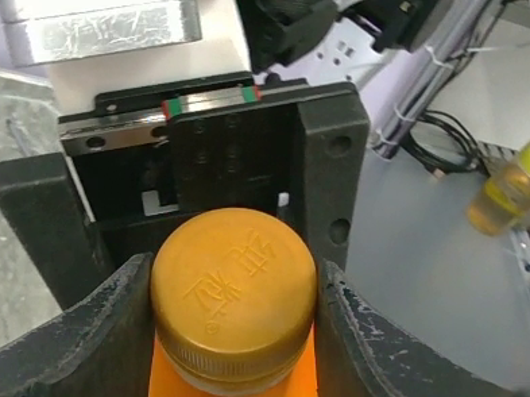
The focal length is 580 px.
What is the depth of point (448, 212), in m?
0.919
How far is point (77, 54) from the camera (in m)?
0.124
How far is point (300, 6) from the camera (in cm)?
27.9
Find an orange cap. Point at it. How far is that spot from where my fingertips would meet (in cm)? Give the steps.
Where the fingertips would meet: at (240, 272), depth ≈ 14.9 cm
Orange cap: at (235, 273), depth ≈ 13.3 cm
Ahead = object depth − fingertip depth = 13.3 − 14.9 = -1.6 cm
Right of the fingertips ≈ -0.1 cm
Down from the fingertips ≈ -0.2 cm
Total distance = √(ahead² + right² + down²) = √((-1.6)² + (-0.1)² + (-0.2)²) = 1.6 cm
